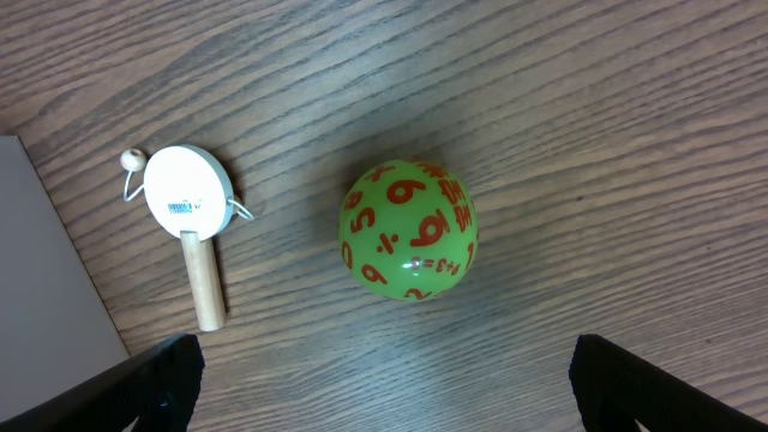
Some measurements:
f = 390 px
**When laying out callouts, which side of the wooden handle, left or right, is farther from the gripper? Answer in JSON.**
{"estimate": "left"}

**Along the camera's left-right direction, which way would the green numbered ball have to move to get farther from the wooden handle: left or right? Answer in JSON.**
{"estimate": "right"}

